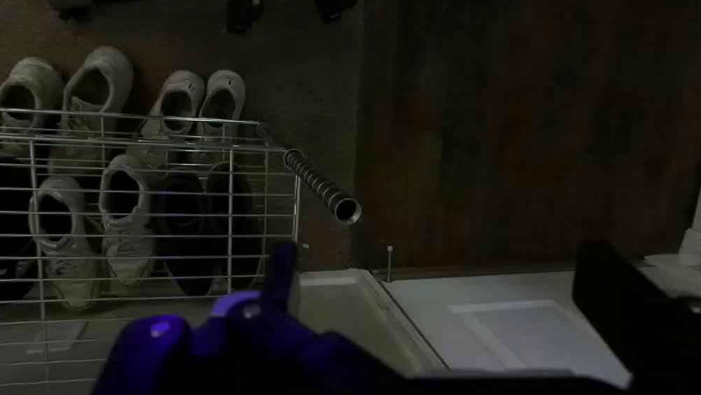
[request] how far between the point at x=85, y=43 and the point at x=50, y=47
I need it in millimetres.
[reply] 67
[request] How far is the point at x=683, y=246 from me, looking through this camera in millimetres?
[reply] 1479
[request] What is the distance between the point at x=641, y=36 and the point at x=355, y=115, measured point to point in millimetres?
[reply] 752
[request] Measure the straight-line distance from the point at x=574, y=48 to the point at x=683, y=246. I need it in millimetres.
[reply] 683
